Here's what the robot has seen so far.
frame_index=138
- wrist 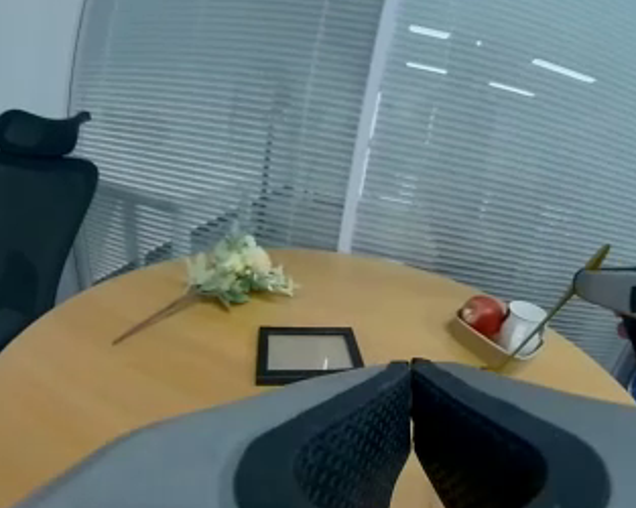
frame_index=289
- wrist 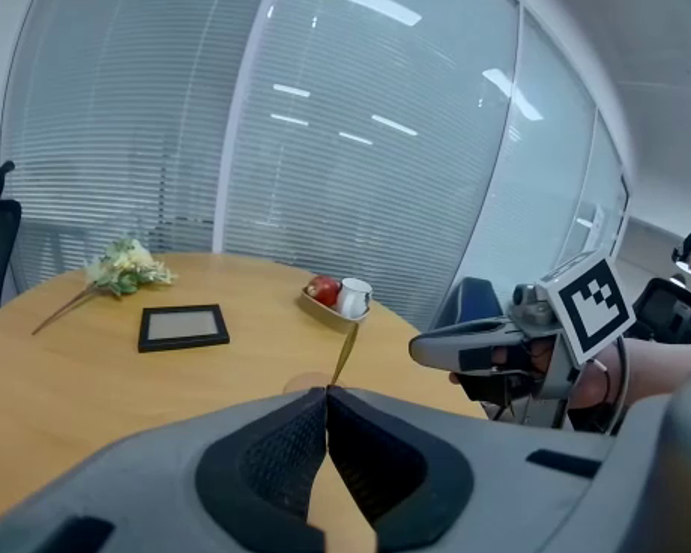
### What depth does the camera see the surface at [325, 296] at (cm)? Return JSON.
{"result_cm": 51.7}

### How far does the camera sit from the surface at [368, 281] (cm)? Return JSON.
{"result_cm": 96.6}

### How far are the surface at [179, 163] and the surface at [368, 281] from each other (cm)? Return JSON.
{"result_cm": 83.5}

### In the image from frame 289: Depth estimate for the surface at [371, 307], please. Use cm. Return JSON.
{"result_cm": 65.8}

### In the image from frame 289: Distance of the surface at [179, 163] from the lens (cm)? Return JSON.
{"result_cm": 56.1}

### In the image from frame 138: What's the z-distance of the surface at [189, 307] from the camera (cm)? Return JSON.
{"result_cm": 53.4}

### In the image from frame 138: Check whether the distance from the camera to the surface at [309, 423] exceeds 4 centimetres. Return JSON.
{"result": true}

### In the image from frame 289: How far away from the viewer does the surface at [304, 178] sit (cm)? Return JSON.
{"result_cm": 71.7}

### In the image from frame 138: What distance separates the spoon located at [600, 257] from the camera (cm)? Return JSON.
{"result_cm": 18.0}

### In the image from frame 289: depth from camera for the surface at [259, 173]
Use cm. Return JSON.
{"result_cm": 66.4}

